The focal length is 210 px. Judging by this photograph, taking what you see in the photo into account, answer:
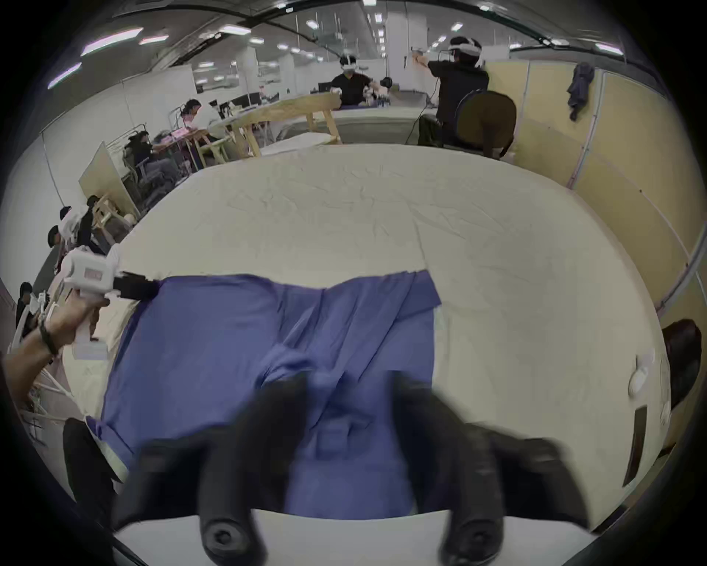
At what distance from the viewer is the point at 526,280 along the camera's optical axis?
264mm

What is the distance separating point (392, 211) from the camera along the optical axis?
15.28 inches

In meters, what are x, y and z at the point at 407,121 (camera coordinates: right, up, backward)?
(0.427, 1.288, -1.307)

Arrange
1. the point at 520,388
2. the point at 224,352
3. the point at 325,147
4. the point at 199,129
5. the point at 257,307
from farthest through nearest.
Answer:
the point at 199,129
the point at 325,147
the point at 257,307
the point at 224,352
the point at 520,388

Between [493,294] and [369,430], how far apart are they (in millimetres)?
239

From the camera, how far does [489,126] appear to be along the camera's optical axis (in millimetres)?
777

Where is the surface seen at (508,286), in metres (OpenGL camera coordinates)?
(0.235, -0.004, -0.261)

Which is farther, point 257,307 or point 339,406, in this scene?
point 257,307

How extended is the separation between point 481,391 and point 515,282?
18.5 centimetres

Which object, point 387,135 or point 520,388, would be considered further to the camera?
point 387,135

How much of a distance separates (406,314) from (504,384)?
0.148 metres

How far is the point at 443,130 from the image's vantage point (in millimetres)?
967

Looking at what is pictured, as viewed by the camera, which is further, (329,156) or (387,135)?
(387,135)

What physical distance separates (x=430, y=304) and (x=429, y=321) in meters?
0.024

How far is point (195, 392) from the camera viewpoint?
0.639 ft

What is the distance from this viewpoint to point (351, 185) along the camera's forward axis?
1.543 feet

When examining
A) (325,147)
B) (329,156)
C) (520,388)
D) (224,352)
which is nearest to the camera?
(520,388)

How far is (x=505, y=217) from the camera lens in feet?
1.213

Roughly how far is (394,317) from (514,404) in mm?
184

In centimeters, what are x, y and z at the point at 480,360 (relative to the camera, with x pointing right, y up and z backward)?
(14.7, -8.9, -20.3)

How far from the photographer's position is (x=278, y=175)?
56.3cm

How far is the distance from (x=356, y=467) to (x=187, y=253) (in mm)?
493

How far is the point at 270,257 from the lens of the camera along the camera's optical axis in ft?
1.085
